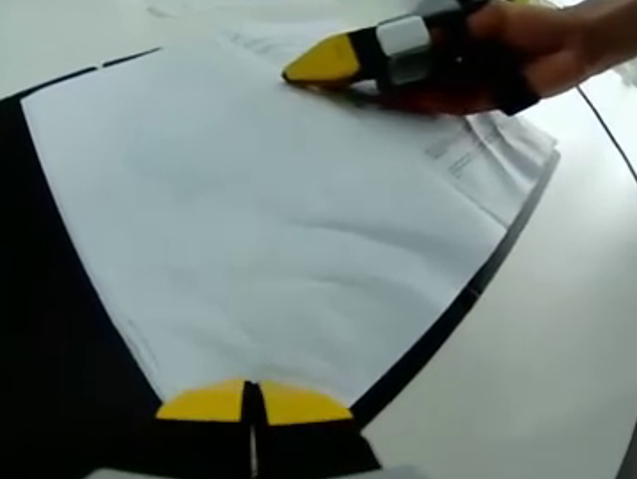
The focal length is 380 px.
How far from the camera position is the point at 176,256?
0.150 metres

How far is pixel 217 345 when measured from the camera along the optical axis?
129 mm

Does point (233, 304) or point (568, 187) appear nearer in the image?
point (233, 304)

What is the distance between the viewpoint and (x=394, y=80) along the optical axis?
0.792ft

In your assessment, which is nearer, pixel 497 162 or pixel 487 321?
pixel 487 321

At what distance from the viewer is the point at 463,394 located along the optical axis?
5.48 inches

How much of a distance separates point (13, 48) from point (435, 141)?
0.430m

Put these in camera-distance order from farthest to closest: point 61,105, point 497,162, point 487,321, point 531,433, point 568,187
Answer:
point 568,187
point 497,162
point 61,105
point 487,321
point 531,433

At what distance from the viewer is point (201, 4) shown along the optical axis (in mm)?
401

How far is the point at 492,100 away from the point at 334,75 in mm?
124

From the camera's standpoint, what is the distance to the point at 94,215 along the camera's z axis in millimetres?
154

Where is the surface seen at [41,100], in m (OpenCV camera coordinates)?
(-0.201, -0.102, 0.206)

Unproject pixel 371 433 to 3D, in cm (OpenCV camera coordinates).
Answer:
(2.2, 7.1, 12.3)

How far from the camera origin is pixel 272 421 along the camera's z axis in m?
0.085

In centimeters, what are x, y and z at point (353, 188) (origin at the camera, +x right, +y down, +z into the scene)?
(1.9, -2.7, 19.8)

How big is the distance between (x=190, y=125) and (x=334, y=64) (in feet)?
0.333

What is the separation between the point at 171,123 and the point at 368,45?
136 mm

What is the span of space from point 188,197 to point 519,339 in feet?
0.587

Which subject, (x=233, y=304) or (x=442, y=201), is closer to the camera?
(x=233, y=304)

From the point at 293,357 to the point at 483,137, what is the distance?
23.0 centimetres

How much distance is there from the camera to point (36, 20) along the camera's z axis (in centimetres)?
32.6

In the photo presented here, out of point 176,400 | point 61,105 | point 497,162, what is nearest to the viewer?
point 176,400

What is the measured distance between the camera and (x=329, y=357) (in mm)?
136
